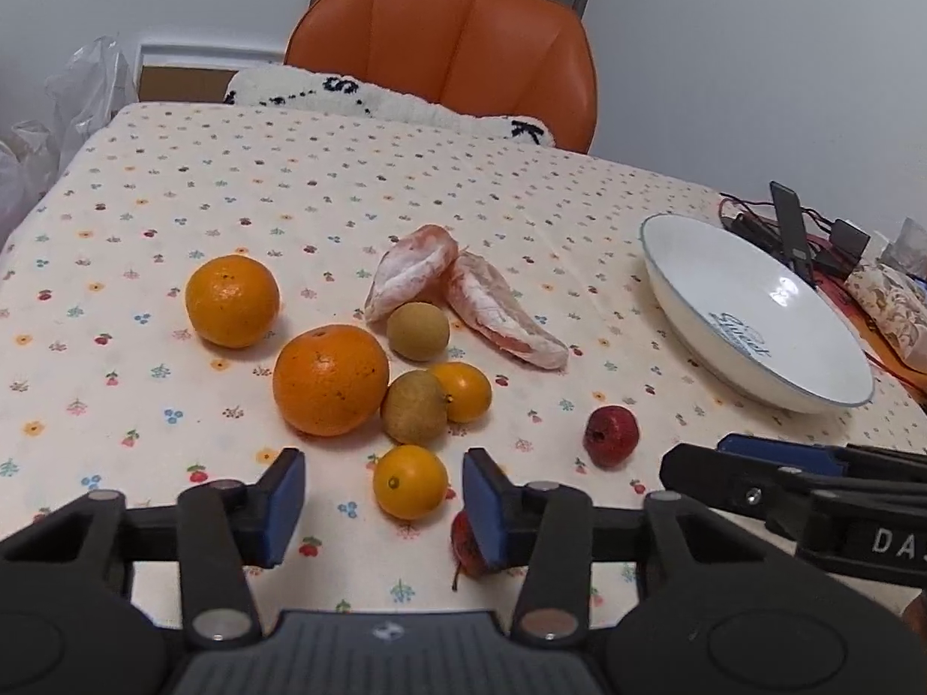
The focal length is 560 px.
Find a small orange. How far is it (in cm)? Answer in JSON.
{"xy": [233, 296], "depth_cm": 21.7}
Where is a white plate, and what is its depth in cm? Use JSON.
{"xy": [766, 332], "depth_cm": 35.5}
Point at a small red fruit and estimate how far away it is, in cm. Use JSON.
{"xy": [612, 431], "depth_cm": 21.9}
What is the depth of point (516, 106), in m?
0.808
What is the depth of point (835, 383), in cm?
30.1
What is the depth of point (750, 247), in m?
0.393
